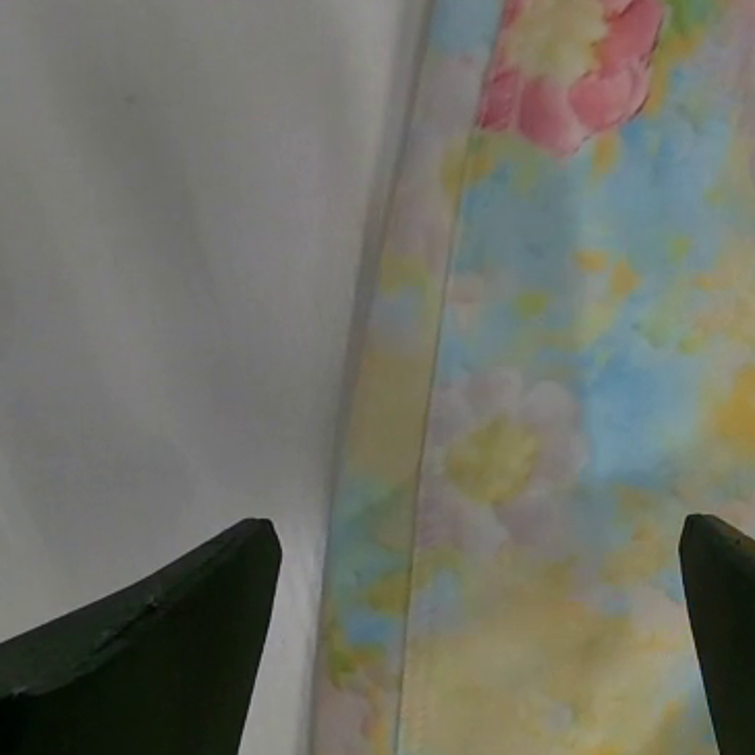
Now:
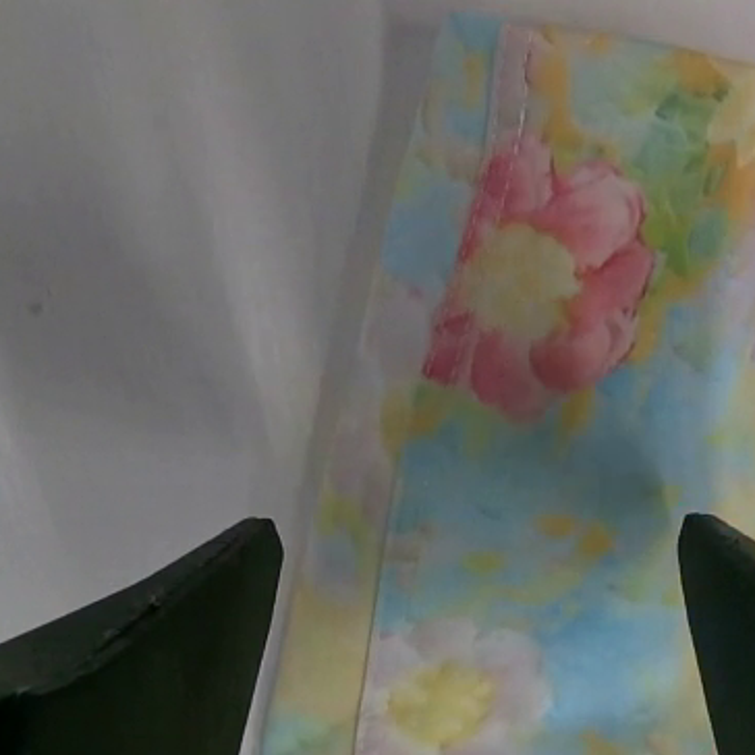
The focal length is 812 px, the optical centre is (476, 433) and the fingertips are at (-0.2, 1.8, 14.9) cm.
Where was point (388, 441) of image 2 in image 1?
[447, 189]
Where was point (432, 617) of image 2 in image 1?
[486, 365]
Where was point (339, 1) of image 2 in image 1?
out of view
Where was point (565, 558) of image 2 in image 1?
[599, 296]
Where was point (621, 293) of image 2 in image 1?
[638, 40]
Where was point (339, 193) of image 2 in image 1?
out of view
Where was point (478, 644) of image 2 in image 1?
[523, 398]
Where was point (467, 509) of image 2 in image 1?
[518, 246]
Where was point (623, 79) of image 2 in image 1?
out of view
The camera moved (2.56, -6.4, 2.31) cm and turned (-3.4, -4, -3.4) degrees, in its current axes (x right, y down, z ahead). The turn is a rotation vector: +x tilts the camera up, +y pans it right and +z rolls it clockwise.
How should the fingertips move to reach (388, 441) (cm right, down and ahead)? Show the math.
In image 1: (447, 189)
Lens distortion: small
Without the rotation = (447, 189) rotated by (3.4, 4, 3.4) degrees = (520, 136)
Disparity in y = 136 − 441 = -305 px
Pixels from centre = 136 − 433 = -297 px
Depth = (focal length × move down − pixels from centre × move ahead) / disparity = (812 × (-6.4) − (-297) × 2.31) / (-305) = (-5196.8 − (-686.07)) / (-305) = -4510.73 / (-305) = 14.8 cm
Right of the camera = (x − centre x) × depth / focal length = (388 − 476) × 14.8 / 812 = -1.6 cm
Down from the camera = (y − centre y) × depth / focal length = (441 − 433) × 14.8 / 812 = 0.1 cm
From the fingertips = (right, down, depth) − fingertips = (-1.6, 0.1, 14.8) − (-0.2, 1.8, 14.9) = (-1.4, -1.7, -0.1) cm
Between the fingers? maybe
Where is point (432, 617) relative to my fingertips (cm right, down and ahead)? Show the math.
In image 1: (486, 365)
Lens distortion: small
Without the rotation = (486, 365) rotated by (3.4, 4, 3.4) degrees = (549, 318)
Disparity in y = 318 − 617 = -299 px
Pixels from centre = 318 − 433 = -115 px
Depth = (focal length × move down − pixels from centre × move ahead) / disparity = (812 × (-6.4) − (-115) × 2.31) / (-299) = (-5196.8 − (-265.65)) / (-299) = -4931.15 / (-299) = 16.5 cm
Right of the camera = (x − centre x) × depth / focal length = (432 − 476) × 16.5 / 812 = -0.9 cm
Down from the camera = (y − centre y) × depth / focal length = (617 − 433) × 16.5 / 812 = 3.7 cm
From the fingertips = (right, down, depth) − fingertips = (-0.9, 3.7, 16.5) − (-0.2, 1.8, 14.9) = (-0.7, 1.9, 1.6) cm
Between the fingers? no
